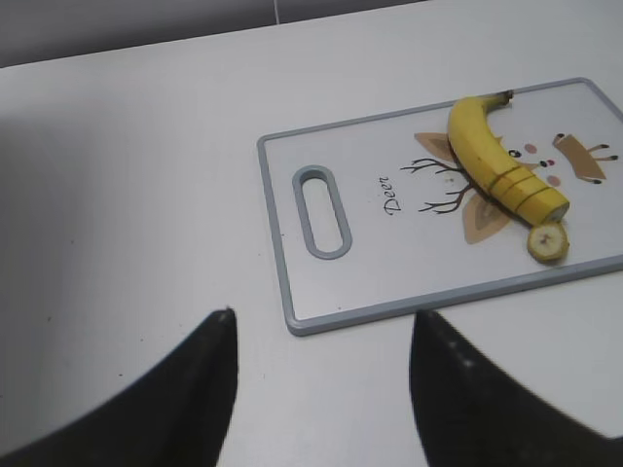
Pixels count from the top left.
Q1. What forward distance along the gripper's axis separates the fingertips from the separate slice?
a) 10 inches b) 6 inches
A1. a

Q2. The gripper must shift which way to line up with the separate slice, left or right?
a) right b) left
A2. a

Q3. gripper has to go right for the banana?
a) Yes b) No
A3. a

Q4. How far past the fingertips, in the pointing direction, is the banana?
a) 12 inches b) 21 inches
A4. a

